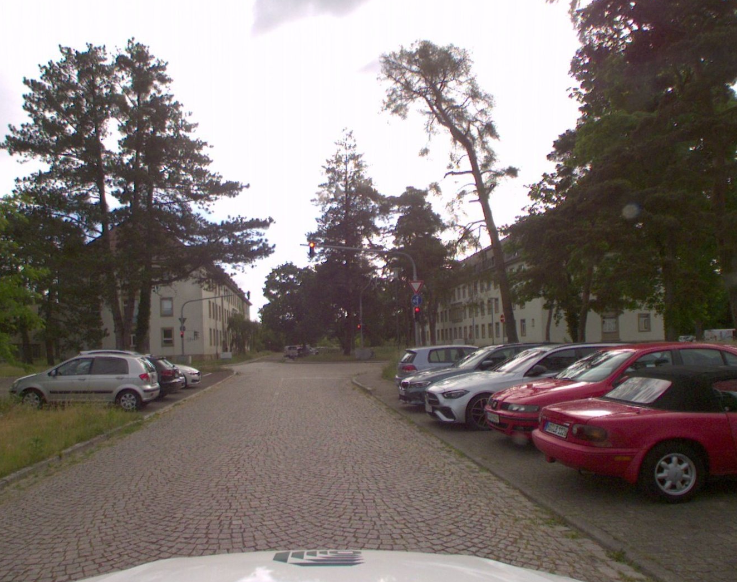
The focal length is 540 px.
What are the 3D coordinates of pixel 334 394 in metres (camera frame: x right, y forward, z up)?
(-1.18, 17.25, -3.33)

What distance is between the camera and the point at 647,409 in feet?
18.2

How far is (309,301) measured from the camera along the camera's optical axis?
192ft

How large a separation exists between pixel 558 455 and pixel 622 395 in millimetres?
1165

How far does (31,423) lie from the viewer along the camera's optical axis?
32.0ft

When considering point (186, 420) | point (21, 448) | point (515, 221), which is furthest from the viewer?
point (515, 221)

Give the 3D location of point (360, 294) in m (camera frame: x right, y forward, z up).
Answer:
(-1.14, 56.82, -0.48)

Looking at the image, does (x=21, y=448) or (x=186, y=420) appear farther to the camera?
(x=186, y=420)

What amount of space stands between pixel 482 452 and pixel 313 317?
4842 cm

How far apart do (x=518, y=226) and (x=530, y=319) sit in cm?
5590

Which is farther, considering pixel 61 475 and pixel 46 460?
pixel 46 460

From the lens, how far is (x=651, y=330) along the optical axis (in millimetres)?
68160

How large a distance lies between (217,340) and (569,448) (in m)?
70.8

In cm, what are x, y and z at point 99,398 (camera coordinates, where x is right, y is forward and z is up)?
(-698, 1306, -272)

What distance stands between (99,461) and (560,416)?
6076mm

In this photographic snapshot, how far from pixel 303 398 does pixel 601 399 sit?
10787 millimetres

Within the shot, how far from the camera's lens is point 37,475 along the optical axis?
6545 mm

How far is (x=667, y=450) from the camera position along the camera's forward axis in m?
5.33

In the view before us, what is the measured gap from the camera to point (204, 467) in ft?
21.7

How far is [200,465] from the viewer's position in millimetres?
6673

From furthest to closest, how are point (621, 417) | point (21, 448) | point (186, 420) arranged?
point (186, 420), point (21, 448), point (621, 417)

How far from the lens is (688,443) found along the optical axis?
5.56 m

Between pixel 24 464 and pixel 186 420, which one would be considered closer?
pixel 24 464
